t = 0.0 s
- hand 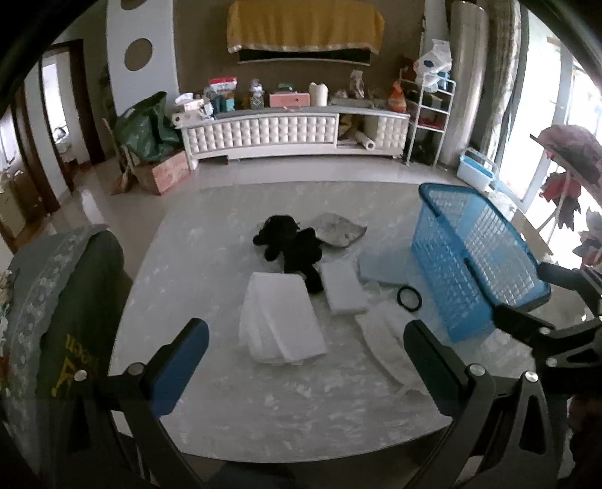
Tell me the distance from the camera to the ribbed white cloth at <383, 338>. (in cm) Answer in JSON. {"value_cm": 30.1}
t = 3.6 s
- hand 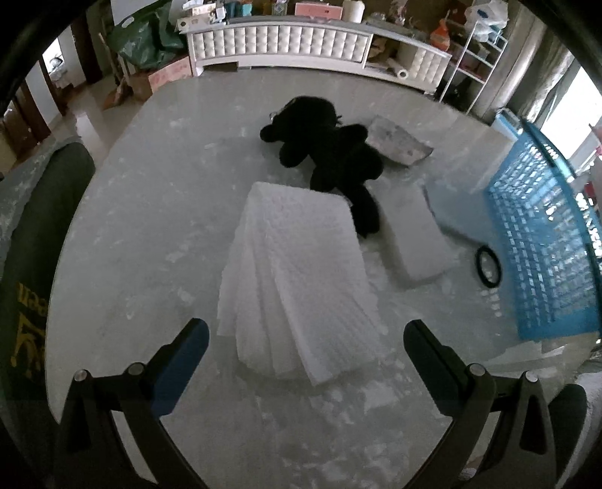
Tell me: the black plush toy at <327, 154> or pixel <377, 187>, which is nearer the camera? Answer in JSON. {"value": "black plush toy at <327, 154>"}
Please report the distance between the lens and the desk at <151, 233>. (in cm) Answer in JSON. {"value_cm": 18.0}
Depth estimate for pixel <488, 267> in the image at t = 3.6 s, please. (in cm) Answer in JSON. {"value_cm": 19.5}
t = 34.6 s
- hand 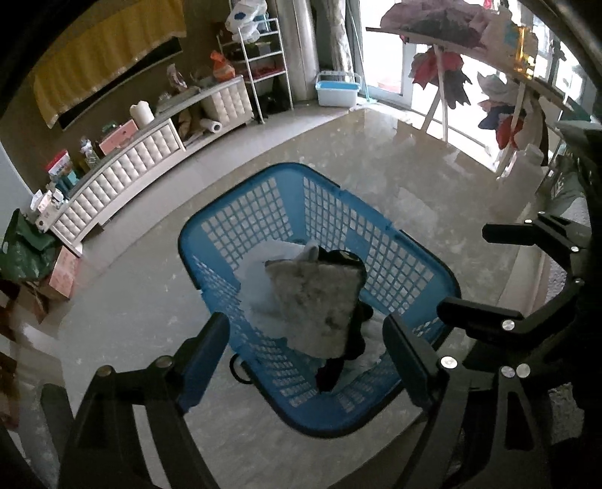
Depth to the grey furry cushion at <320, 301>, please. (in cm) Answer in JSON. {"value_cm": 20.5}
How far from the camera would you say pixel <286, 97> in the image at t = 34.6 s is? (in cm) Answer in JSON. {"value_cm": 155.3}
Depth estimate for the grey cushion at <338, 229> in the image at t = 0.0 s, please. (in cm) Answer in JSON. {"value_cm": 45.4}
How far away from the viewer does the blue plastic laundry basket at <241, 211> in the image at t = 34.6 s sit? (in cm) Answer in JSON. {"value_cm": 28.2}
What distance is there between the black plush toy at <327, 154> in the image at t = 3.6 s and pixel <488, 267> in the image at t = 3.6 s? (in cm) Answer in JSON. {"value_cm": 21.0}
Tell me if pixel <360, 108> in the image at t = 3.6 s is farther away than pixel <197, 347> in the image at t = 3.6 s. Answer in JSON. {"value": true}
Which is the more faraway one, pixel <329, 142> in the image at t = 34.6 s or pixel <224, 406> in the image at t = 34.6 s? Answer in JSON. {"value": "pixel <329, 142> in the image at t = 34.6 s"}
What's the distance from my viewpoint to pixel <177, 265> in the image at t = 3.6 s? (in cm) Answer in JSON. {"value_cm": 17.1}
